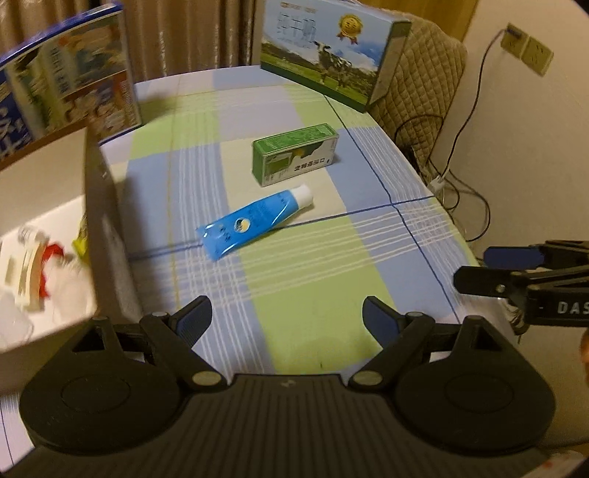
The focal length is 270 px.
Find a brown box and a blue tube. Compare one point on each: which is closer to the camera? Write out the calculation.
Brown box: pixel (60, 178), depth: about 26.4 cm
Blue tube: pixel (225, 234), depth: about 30.3 cm
Compare the depths: 26.4 < 30.3
Closer: brown box
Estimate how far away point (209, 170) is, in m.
0.362
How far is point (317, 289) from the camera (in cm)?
28.6
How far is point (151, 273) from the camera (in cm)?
27.2
